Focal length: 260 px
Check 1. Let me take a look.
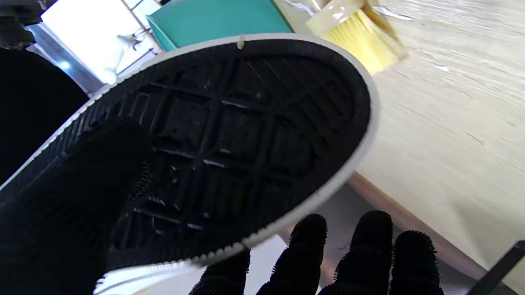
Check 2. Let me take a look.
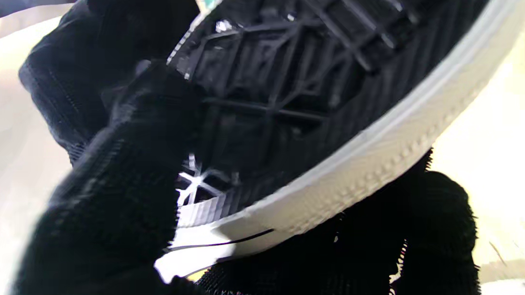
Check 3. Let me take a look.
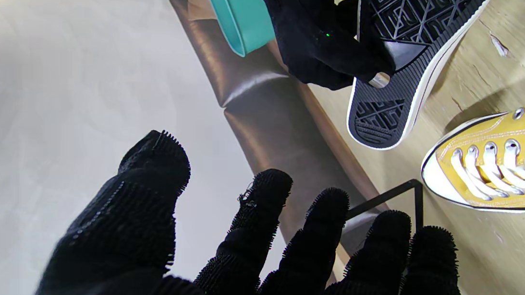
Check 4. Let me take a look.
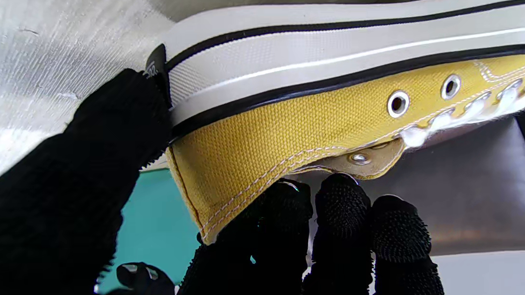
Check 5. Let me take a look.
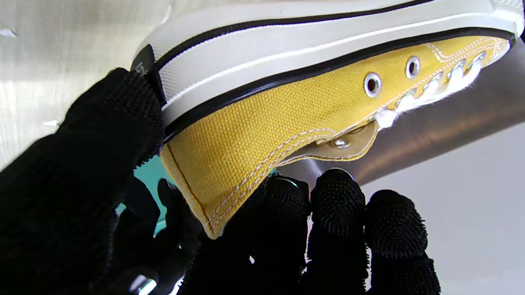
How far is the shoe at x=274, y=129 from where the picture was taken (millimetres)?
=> about 97mm
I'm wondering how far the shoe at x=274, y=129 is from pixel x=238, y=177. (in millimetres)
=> about 22mm
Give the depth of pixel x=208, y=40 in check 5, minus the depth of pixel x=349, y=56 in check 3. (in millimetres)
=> -116mm
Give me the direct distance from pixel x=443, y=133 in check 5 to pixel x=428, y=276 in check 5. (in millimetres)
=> about 441mm
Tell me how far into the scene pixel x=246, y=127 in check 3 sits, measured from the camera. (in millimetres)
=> about 658mm
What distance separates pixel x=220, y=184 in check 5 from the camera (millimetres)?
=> about 93mm
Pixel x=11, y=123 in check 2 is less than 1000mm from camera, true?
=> yes
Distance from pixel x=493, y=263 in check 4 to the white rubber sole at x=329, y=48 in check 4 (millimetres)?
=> about 509mm
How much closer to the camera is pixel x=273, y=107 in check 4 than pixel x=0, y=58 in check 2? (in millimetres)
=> 645mm
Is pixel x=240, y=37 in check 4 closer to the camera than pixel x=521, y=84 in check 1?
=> yes
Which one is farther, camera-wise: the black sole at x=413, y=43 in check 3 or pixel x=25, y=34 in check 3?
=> pixel x=25, y=34 in check 3
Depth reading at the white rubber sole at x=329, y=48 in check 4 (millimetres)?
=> about 96mm
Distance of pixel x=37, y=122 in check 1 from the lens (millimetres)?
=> about 149mm
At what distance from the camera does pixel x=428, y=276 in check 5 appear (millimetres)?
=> about 93mm
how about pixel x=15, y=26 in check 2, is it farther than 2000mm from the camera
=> no
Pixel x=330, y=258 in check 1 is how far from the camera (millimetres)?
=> about 511mm
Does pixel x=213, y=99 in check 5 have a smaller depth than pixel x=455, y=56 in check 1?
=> yes
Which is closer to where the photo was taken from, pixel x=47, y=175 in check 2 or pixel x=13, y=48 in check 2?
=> pixel x=47, y=175 in check 2
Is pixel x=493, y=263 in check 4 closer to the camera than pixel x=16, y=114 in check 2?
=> yes
